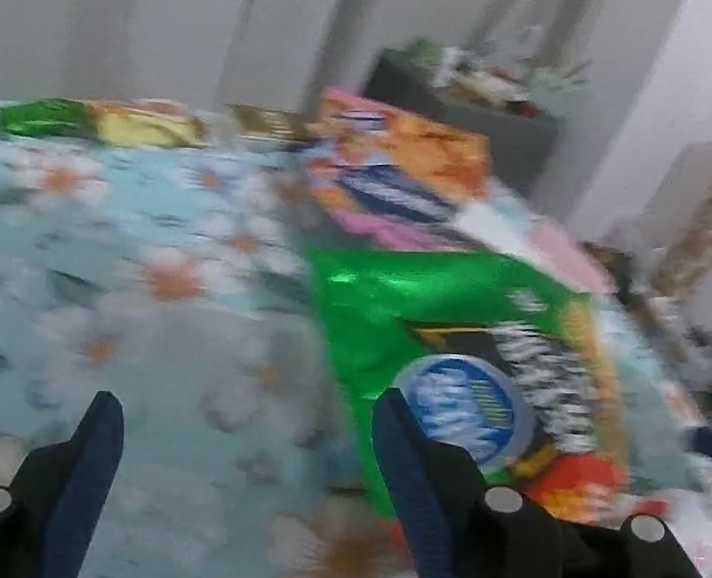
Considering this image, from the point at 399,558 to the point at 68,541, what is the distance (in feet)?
0.522

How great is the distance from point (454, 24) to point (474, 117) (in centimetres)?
38.5

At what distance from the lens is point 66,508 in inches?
2.73

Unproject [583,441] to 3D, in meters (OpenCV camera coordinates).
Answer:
(0.097, 0.062, 0.196)

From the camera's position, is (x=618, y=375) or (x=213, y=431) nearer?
(x=213, y=431)

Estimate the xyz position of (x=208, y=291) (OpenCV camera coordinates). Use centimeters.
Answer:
(-7.6, 0.1, 26.2)

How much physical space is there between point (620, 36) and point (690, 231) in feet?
2.301

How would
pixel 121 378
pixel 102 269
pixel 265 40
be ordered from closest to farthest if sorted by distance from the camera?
pixel 121 378 < pixel 102 269 < pixel 265 40

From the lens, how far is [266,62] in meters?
1.061

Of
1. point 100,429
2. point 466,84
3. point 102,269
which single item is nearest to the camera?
point 100,429

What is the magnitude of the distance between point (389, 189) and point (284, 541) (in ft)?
0.784

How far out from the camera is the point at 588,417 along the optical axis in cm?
20.8

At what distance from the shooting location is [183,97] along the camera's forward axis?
1.010m

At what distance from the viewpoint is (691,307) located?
1664 millimetres

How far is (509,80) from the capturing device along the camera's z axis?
1376 millimetres

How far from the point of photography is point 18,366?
0.184 m

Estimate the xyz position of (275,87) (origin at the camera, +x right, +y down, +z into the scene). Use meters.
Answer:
(-0.169, -0.454, 1.105)

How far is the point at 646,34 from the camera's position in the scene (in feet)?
4.139

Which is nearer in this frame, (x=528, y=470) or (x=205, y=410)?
(x=528, y=470)

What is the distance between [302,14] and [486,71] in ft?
1.980

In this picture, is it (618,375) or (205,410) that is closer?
(205,410)

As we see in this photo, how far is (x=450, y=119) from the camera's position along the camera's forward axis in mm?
1163

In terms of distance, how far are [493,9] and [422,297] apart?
146.4cm
